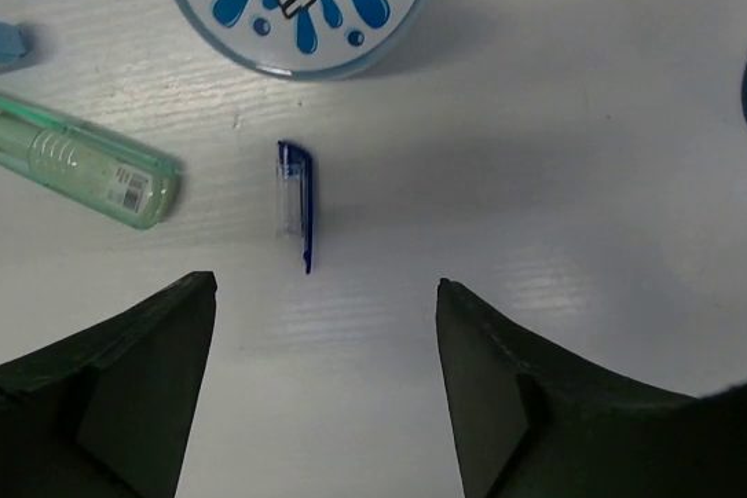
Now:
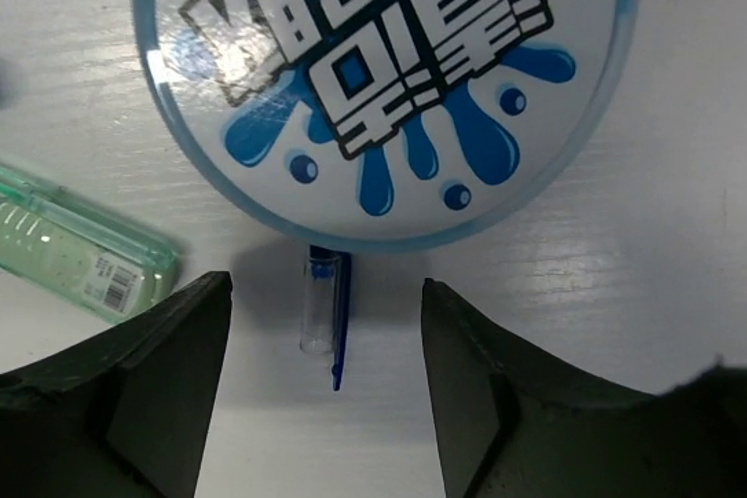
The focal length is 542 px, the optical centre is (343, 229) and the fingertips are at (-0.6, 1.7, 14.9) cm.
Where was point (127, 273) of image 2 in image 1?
[140, 178]
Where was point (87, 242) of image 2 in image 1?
[109, 156]
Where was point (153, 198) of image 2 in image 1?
[156, 126]
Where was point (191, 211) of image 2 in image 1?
[184, 133]
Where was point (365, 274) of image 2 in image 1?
[322, 173]
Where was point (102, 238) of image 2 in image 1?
[120, 153]
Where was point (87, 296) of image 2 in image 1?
[110, 200]
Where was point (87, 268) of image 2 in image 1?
[109, 177]
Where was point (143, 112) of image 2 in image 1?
[150, 57]
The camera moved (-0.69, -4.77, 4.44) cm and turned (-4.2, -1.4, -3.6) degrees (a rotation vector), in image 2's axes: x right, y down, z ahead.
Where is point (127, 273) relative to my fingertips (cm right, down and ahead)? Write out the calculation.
Same point in image 1: (140, 178)
Lens distortion: small
With the camera's turn undone = (140, 178) rotated by (4.2, 1.4, 3.6) degrees = (158, 126)
Shift in y = 126 - 273 = -147 px
Pixels from centre = 126 - 229 = -103 px
Depth = (focal length × move down - pixels from centre × move ahead) / shift = (542 × (-4.77) - (-103) × 4.44) / (-147) = (-2585.34 - (-457.32)) / (-147) = -2128.02 / (-147) = 14.5 cm
Right of the camera = (x - centre x) × depth / focal length = (127 - 343) × 14.5 / 542 = -5.8 cm
Down from the camera = (y - centre y) × depth / focal length = (273 - 229) × 14.5 / 542 = 1.2 cm
From the fingertips = (right, down, depth) - fingertips = (-5.8, 1.2, 14.5) - (-0.6, 1.7, 14.9) = (-5.2, -0.5, -0.4) cm
Between the fingers? no
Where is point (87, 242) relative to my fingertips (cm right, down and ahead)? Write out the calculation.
Same point in image 1: (109, 156)
Lens distortion: small
With the camera's turn undone = (109, 156) rotated by (4.2, 1.4, 3.6) degrees = (128, 102)
Shift in y = 102 - 242 = -140 px
Pixels from centre = 102 - 229 = -127 px
Depth = (focal length × move down - pixels from centre × move ahead) / shift = (542 × (-4.77) - (-127) × 4.44) / (-140) = (-2585.34 - (-563.88)) / (-140) = -2021.46 / (-140) = 14.4 cm
Right of the camera = (x - centre x) × depth / focal length = (87 - 343) × 14.4 / 542 = -6.8 cm
Down from the camera = (y - centre y) × depth / focal length = (242 - 229) × 14.4 / 542 = 0.3 cm
From the fingertips = (right, down, depth) - fingertips = (-6.8, 0.3, 14.4) - (-0.6, 1.7, 14.9) = (-6.2, -1.4, -0.5) cm
Between the fingers? no
